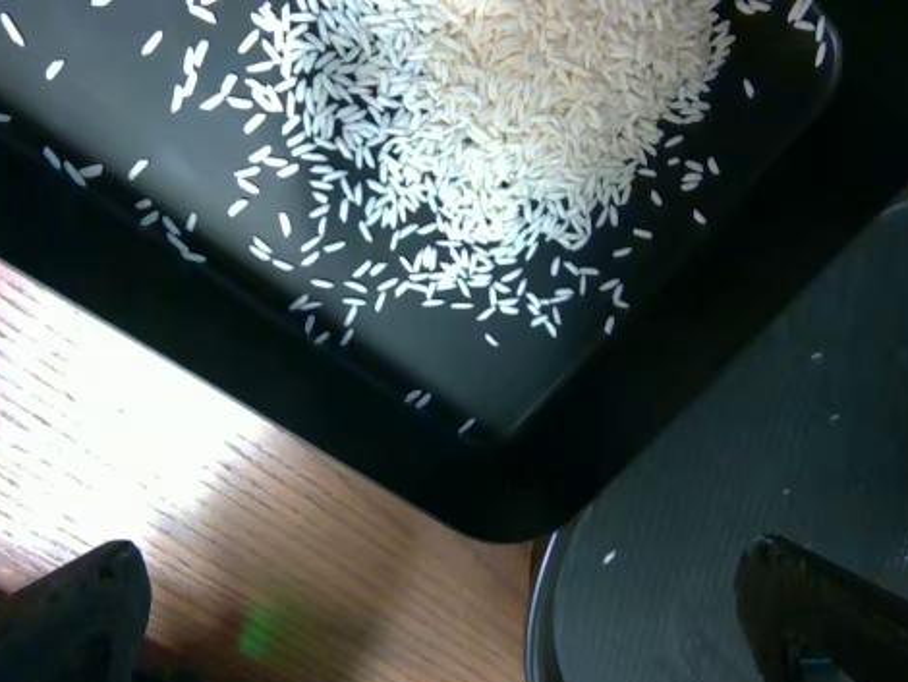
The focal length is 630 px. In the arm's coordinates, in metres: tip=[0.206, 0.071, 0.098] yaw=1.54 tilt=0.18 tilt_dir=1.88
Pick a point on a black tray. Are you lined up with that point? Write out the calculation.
Black tray: at (820, 145)
Going straight down, the gripper lands at: (385, 324)
Gap right in the picture ≈ 0.130 m
Gap up in the picture ≈ 0.053 m
Picture right, in the arm's axes = (cos(yaw), sin(yaw)) = (cos(1.54), sin(1.54)) = (0.031, 1.000)
Picture up, in the arm's axes = (-sin(yaw), cos(yaw)) = (-1.000, 0.031)
Move = gap right · picture right + gap up · picture up = 0.130 · (0.031, 1.000) + 0.053 · (-1.000, 0.031) = (-0.049, 0.132) m
New position = tip + move = (0.206, 0.071) + (-0.049, 0.132) = (0.157, 0.203) m
Distance to move = √((-0.049)² + 0.132²) = 0.141 m
Lined up (within 0.02 m)? 0.141 ≥ 0.02, so no
